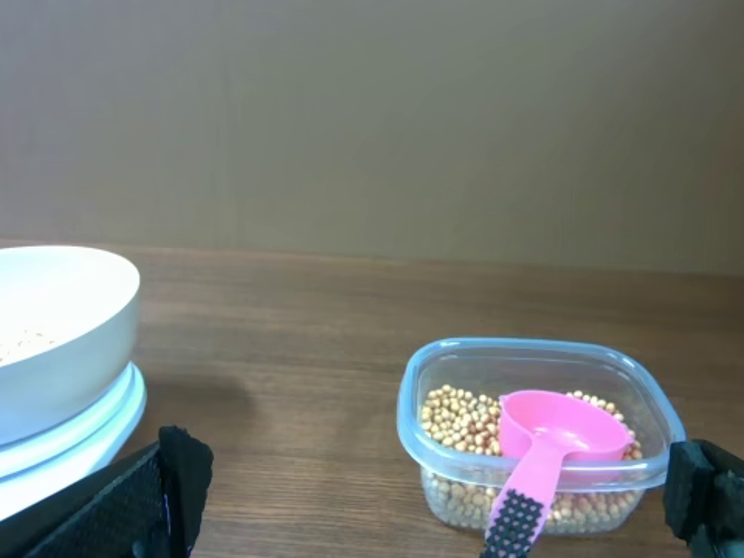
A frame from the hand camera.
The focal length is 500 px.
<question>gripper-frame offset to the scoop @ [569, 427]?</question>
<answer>The hand-frame displacement from the fingertips to the scoop @ [569, 427] is 3.1 in to the right, 5.5 in down and 6.7 in forward.</answer>
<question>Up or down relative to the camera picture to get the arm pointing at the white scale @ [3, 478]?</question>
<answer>Shift down, then it points at the white scale @ [3, 478].</answer>
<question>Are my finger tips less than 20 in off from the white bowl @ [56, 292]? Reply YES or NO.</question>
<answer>YES</answer>
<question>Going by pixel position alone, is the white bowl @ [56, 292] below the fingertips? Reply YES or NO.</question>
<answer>NO.</answer>
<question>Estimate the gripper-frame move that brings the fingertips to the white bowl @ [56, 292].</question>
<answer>In the gripper's frame, the offset from the fingertips to the white bowl @ [56, 292] is 11.3 in to the left, 3.7 in down and 10.3 in forward.</answer>
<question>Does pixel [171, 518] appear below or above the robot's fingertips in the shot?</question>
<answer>In the shot, pixel [171, 518] is below the robot's fingertips.</answer>
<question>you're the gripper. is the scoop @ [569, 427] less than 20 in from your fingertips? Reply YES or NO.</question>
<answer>YES</answer>
